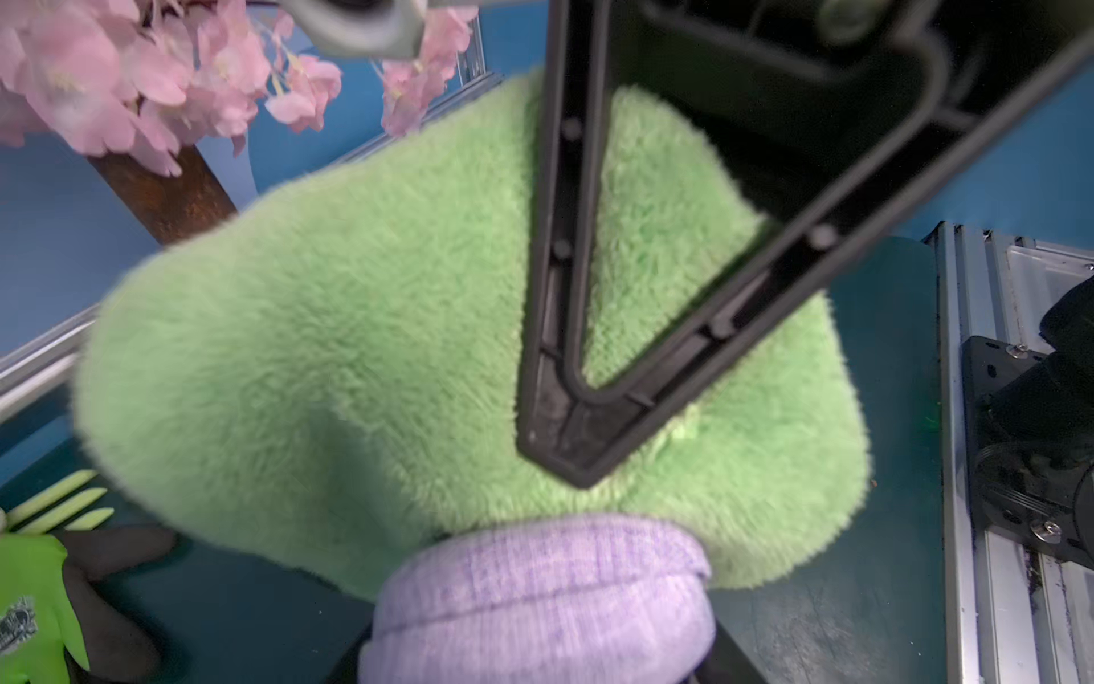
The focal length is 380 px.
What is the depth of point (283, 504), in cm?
7.1
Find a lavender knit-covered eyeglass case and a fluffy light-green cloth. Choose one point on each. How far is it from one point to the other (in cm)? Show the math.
Lavender knit-covered eyeglass case: pixel (539, 603), depth ≈ 5.7 cm
Fluffy light-green cloth: pixel (331, 354), depth ≈ 6.2 cm
Difference across the image ≈ 4.8 cm
Depth difference = 6.2 - 5.7 = 0.5 cm
Straight-line distance = √(difference across the image² + depth difference²) = √(4.8² + 0.5²) = 4.8 cm
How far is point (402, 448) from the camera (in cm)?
6.4
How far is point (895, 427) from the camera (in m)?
0.326
